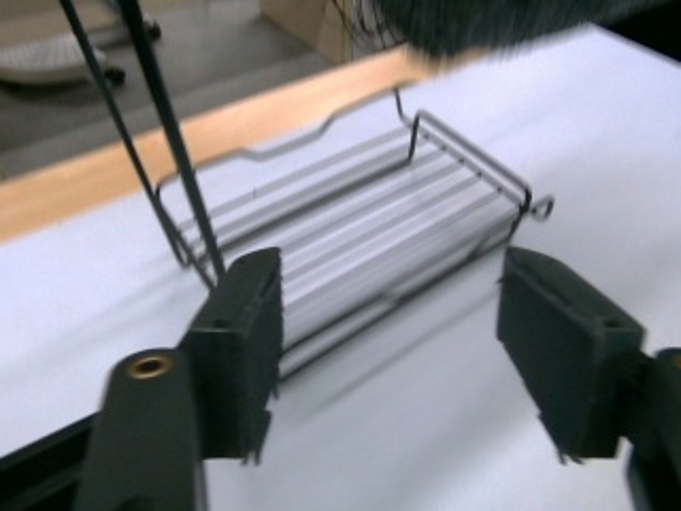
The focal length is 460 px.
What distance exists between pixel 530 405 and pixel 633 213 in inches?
7.42

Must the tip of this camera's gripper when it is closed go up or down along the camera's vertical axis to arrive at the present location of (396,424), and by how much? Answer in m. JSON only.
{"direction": "down", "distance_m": 0.079}

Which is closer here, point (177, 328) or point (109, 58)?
point (177, 328)

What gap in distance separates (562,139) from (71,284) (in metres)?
0.40

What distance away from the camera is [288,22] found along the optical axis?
1869mm

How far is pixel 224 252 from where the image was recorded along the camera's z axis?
0.31 metres

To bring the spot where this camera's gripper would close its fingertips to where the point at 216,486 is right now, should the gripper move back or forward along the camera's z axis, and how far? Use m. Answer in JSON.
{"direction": "forward", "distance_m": 0.102}

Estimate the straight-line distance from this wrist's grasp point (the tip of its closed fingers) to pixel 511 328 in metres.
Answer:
0.03

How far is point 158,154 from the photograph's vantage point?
0.41 metres

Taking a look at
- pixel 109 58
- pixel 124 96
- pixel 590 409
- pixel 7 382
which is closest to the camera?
pixel 590 409

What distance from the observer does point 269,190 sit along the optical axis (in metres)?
0.35

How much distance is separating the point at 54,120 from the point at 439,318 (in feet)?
5.21

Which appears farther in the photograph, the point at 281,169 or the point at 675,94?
the point at 675,94

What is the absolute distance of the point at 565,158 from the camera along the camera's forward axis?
0.38 metres

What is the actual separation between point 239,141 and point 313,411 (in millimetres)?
271

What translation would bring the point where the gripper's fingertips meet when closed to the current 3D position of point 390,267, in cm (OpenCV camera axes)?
(2.3, 0.0, 19.1)

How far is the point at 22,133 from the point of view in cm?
140.8

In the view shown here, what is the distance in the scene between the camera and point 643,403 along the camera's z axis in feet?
0.21

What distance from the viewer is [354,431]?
234mm

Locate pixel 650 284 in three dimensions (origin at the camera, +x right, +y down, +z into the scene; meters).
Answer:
(0.201, 0.019, 0.297)

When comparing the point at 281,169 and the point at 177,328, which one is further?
the point at 281,169

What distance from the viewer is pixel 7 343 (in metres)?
0.26

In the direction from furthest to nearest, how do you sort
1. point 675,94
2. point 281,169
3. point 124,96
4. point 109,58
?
point 109,58 → point 124,96 → point 675,94 → point 281,169

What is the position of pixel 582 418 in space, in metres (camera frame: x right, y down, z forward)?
(0.037, 0.025, 0.071)

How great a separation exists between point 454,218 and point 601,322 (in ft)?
0.90

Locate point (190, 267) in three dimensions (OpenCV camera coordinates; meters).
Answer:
(-0.098, 0.008, 0.302)

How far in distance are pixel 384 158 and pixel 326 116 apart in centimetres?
10.2
